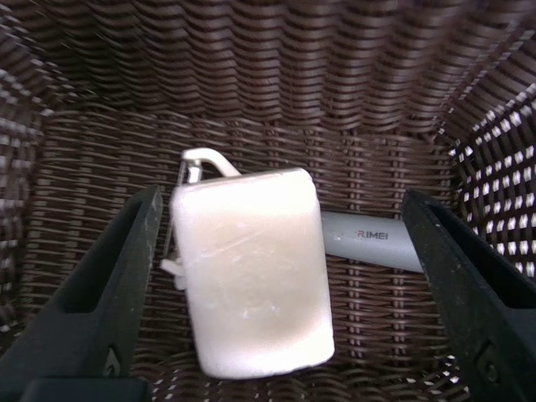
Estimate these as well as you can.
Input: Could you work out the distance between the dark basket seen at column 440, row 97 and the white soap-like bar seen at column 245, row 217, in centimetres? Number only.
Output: 11.8
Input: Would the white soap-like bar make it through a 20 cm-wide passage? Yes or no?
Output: Yes.
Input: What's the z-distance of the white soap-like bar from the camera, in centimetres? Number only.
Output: 15.8
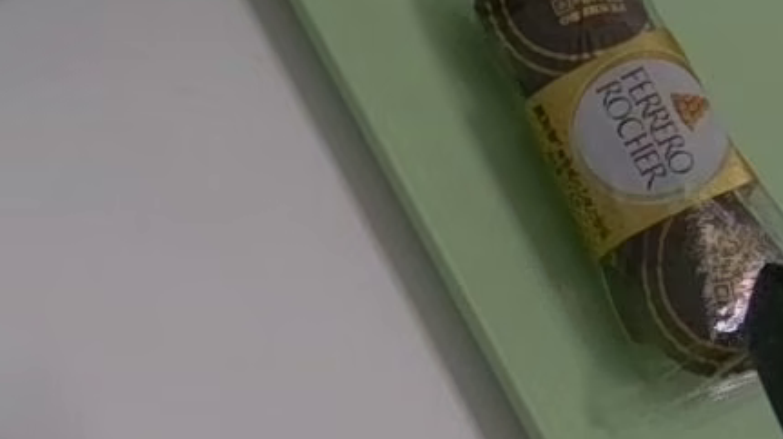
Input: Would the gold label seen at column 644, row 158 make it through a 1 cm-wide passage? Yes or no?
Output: No.
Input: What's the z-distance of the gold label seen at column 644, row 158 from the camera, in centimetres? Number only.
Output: 26.9
